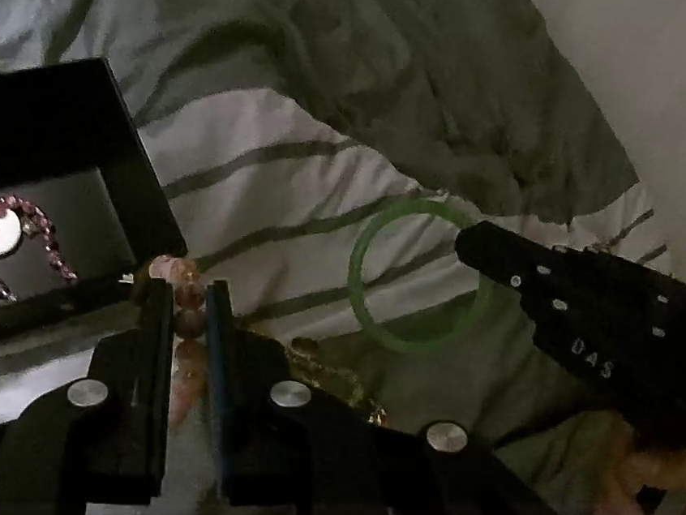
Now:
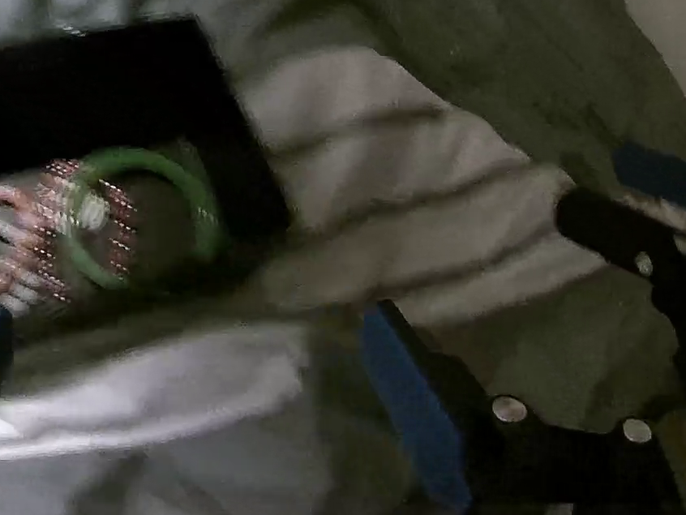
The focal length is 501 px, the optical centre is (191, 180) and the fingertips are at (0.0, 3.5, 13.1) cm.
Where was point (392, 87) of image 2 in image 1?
[287, 123]
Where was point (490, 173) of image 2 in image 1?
[380, 201]
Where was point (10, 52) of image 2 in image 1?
out of view
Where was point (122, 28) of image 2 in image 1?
[39, 69]
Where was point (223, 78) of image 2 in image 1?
[127, 116]
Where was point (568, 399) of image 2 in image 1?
[457, 405]
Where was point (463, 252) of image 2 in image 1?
[351, 273]
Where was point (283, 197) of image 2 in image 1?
[177, 224]
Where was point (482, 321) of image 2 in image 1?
[369, 333]
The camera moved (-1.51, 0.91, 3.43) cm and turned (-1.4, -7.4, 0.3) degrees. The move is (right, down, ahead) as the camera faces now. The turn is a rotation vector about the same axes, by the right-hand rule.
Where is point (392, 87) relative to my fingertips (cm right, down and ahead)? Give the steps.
Match in image 1: (287, 123)
Lens distortion: too large to triangulate
Estimated depth ≈ 25.8 cm
Right of the camera ≈ 11.2 cm
Down from the camera ≈ -5.2 cm
Offset = (right, down, depth) − fingertips = (11.2, -5.2, 25.8) − (0.0, 3.5, 13.1) = (11.2, -8.7, 12.7) cm
Is that point where the fingertips would close? no
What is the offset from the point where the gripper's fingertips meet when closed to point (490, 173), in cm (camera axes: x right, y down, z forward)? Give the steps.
Match in image 1: (380, 201)
Lens distortion: too large to triangulate
Estimated depth ≈ 25.6 cm
Right of the camera ≈ 17.6 cm
Down from the camera ≈ -0.4 cm
Offset = (right, down, depth) − fingertips = (17.6, -0.4, 25.6) − (0.0, 3.5, 13.1) = (17.6, -3.9, 12.5) cm
Is that point where the fingertips would close? no
